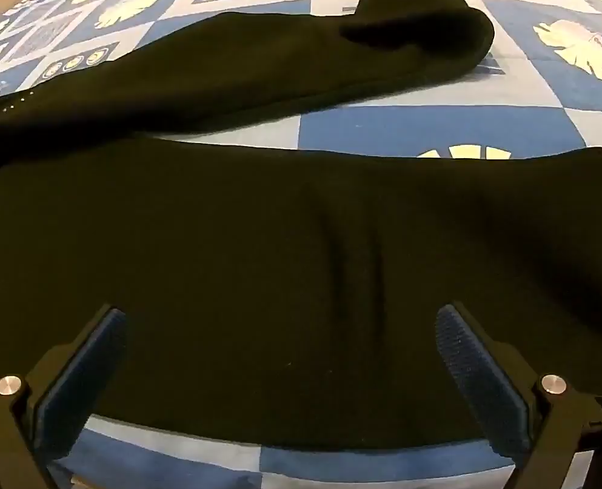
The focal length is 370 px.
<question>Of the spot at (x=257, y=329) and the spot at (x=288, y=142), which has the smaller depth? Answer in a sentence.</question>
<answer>Comparing how far the spot at (x=257, y=329) and the spot at (x=288, y=142) are from the camera, the nearer is the spot at (x=257, y=329).</answer>
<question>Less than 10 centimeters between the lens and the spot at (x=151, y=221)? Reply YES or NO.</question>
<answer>NO</answer>
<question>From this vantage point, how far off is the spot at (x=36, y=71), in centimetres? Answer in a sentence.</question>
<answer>The camera is separated from the spot at (x=36, y=71) by 44.3 centimeters.</answer>
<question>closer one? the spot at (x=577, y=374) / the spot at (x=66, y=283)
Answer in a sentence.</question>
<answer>Out of the spot at (x=577, y=374) and the spot at (x=66, y=283), closest to the camera is the spot at (x=577, y=374).</answer>
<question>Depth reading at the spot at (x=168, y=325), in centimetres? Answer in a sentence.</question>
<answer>In this image, the depth of the spot at (x=168, y=325) is roughly 18.8 centimeters.</answer>
